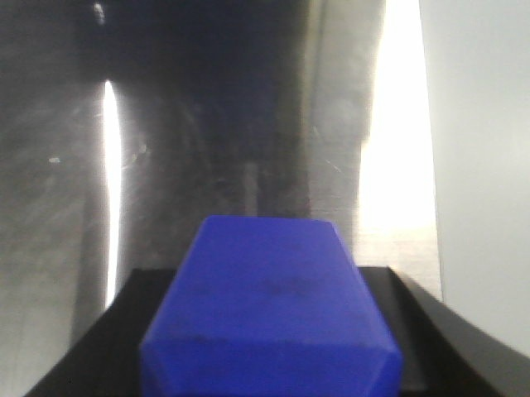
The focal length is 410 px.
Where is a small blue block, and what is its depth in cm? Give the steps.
Pixel: (269, 313)
Edge pixels: (161, 306), (376, 306)
Apparent size = 376 − 161 = 215 px
Physical size ≈ 3.8 cm
Depth = focal length × physical size / apparent size = 410 × 3.8 / 215 = 7.2 cm
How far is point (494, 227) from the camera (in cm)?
94.4
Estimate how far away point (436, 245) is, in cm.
24.1
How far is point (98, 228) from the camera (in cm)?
22.3
